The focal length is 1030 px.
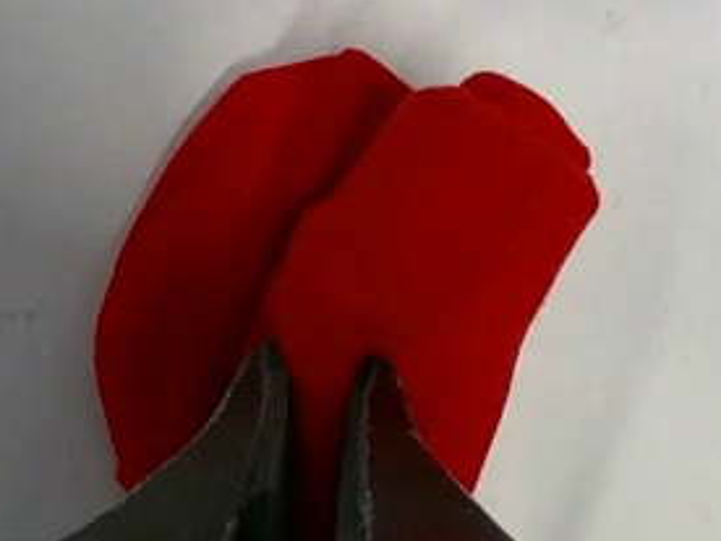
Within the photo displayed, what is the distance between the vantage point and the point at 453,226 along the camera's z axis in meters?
0.147

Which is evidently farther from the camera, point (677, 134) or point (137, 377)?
point (677, 134)

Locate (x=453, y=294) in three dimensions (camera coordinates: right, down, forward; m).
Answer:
(0.013, 0.003, 0.146)

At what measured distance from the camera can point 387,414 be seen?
0.117 metres

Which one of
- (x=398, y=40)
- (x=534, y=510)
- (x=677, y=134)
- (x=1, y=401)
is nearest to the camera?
(x=1, y=401)

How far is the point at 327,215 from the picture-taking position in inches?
5.80

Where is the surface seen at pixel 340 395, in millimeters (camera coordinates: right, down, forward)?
(-2, 16, 128)

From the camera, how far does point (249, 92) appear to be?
0.158 meters

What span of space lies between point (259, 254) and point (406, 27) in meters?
0.055

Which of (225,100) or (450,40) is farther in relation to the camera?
(450,40)

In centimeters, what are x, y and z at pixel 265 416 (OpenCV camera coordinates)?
(-1.1, 1.6, 11.5)

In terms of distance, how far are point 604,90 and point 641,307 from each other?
0.156 feet

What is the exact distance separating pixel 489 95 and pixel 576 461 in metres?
0.083

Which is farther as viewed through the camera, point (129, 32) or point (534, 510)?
point (534, 510)

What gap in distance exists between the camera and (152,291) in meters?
0.150

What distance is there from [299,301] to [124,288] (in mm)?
27

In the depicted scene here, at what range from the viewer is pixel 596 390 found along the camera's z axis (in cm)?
21.4

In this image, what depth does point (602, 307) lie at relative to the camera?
214mm

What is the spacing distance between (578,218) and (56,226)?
77 mm

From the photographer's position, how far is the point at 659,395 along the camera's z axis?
8.89 inches

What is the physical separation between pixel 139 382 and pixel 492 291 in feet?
0.173

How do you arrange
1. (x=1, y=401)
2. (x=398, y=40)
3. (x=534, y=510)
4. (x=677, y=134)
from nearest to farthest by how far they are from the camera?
(x=1, y=401), (x=398, y=40), (x=534, y=510), (x=677, y=134)

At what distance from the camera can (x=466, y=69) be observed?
191 millimetres
